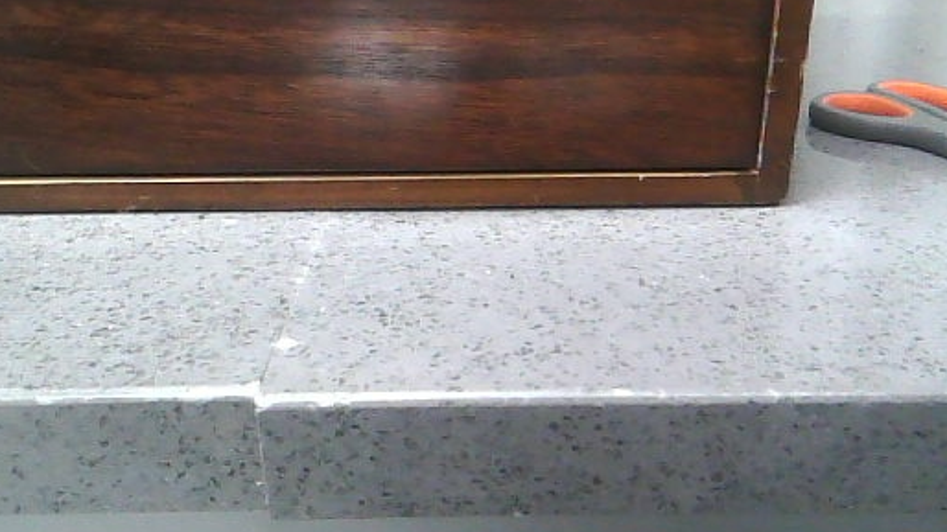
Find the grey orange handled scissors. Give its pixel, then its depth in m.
(883, 111), 0.434 m
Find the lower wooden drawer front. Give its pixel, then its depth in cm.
(45, 37), 32.5 cm
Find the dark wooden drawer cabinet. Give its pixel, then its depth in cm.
(610, 2), 31.8 cm
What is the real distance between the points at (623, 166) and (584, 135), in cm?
1.9
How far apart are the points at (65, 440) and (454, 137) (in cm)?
16.6
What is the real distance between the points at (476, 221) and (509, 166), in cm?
2.5
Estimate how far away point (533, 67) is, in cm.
32.8
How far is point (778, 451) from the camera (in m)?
0.243
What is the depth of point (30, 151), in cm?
34.0
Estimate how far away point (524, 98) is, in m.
0.332
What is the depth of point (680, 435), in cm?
24.1
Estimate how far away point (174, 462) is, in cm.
24.9
